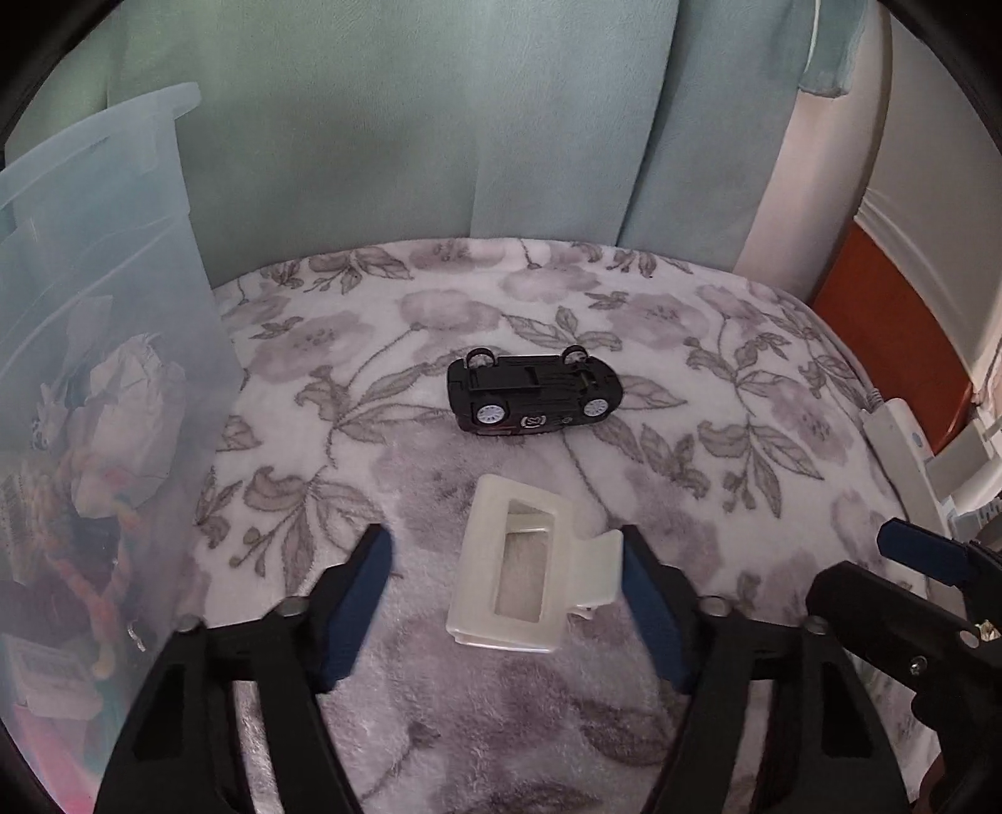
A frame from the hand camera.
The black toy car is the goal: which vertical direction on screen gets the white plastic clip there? up
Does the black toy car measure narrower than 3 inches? Yep
